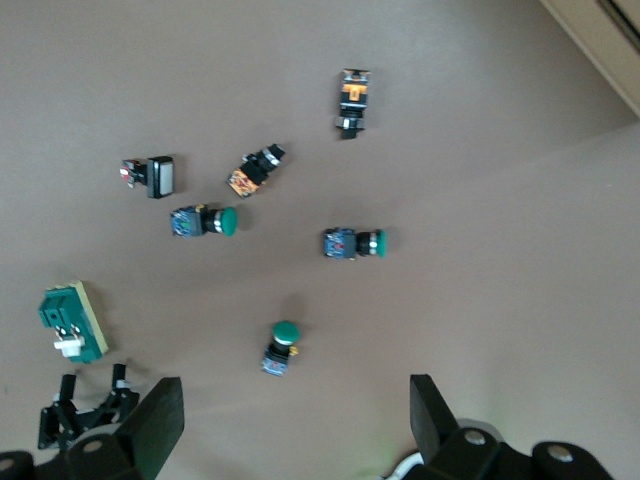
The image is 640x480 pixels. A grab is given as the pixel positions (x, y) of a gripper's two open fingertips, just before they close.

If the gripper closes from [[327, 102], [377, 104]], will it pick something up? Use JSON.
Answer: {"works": true}

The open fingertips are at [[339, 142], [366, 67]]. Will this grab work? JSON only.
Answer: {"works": true}

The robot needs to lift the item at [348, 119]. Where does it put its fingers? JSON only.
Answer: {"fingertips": [[331, 104], [372, 107]]}

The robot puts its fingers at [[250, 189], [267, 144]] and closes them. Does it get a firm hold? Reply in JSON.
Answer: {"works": false, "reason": "finger_hits_object"}

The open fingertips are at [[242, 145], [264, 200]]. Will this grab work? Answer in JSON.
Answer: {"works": true}

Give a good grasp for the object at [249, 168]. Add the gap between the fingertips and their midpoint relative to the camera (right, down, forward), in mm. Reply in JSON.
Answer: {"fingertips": [[238, 151], [275, 182]], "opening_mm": 59, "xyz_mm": [-82, -93, 489]}

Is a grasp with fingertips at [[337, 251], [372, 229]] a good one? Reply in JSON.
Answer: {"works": false, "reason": "too_narrow"}

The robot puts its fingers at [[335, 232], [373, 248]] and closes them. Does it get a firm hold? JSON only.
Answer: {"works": false, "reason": "too_narrow"}

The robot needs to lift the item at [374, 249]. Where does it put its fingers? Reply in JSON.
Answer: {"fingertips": [[354, 220], [354, 260]]}

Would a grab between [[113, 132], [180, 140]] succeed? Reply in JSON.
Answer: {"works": false, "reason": "misses"}

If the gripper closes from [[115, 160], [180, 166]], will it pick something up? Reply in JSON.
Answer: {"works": true}

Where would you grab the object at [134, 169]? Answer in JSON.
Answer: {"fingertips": [[150, 205], [155, 140]]}

